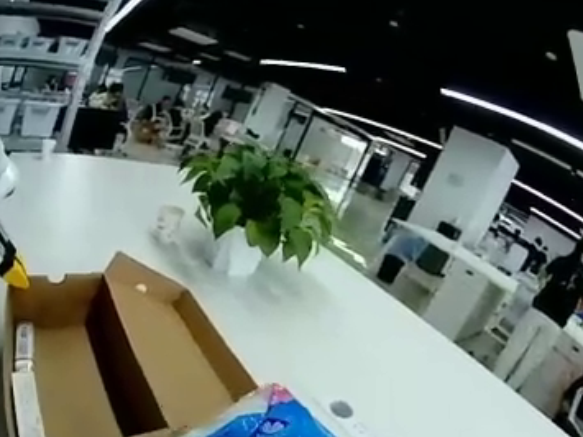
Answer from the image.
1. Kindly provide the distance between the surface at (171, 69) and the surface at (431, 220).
5.7 meters.
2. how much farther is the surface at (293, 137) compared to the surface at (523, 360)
4.4 meters.
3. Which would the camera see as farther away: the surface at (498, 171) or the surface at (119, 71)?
The surface at (119, 71).
